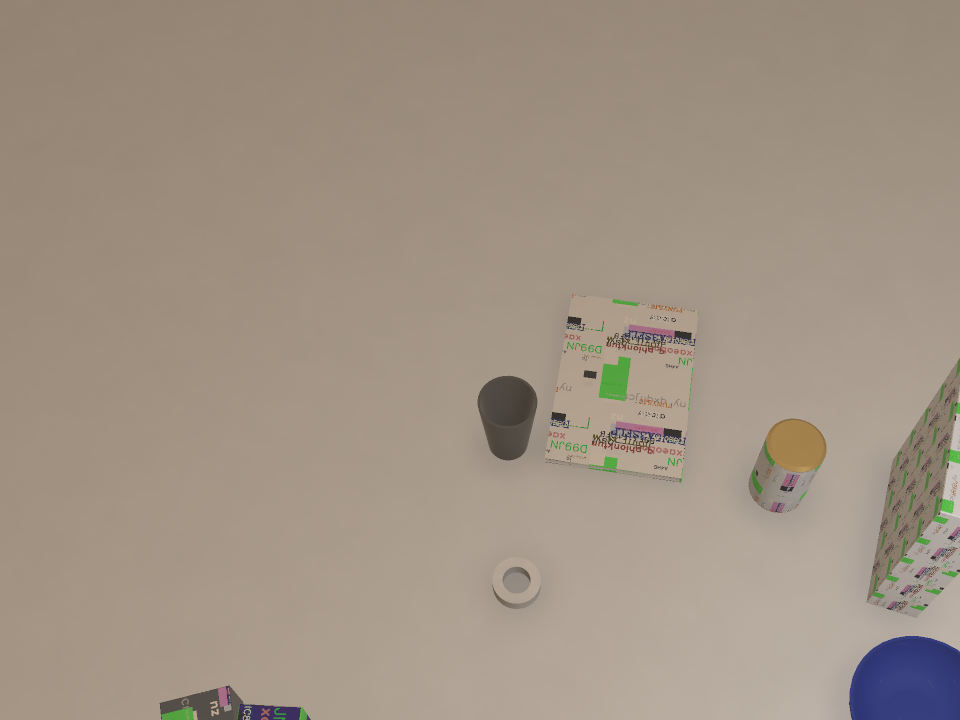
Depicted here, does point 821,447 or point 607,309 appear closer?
point 821,447

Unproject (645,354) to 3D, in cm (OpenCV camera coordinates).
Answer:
(21.1, -0.7, 145.4)

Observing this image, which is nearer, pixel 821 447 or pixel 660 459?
pixel 821 447

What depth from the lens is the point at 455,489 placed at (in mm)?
1378

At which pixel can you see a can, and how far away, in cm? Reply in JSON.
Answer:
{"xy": [787, 465], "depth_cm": 124.9}

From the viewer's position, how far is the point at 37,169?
165.4 cm

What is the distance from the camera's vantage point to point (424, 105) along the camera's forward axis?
1.69m

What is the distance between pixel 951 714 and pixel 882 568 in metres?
0.17

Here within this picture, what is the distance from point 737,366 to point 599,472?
0.23 meters

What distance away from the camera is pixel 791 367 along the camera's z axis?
4.757 feet

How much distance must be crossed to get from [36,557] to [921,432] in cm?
102.6

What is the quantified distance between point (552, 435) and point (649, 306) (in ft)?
0.75

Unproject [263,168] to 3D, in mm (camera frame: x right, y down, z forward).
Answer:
(-312, -276, 1642)

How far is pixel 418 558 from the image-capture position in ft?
4.38

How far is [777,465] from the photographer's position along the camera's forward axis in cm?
125.6

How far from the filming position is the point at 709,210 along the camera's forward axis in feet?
5.18

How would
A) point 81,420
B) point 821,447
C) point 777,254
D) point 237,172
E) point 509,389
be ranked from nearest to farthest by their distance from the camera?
point 821,447
point 509,389
point 81,420
point 777,254
point 237,172

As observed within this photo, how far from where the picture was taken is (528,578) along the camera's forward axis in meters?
1.32
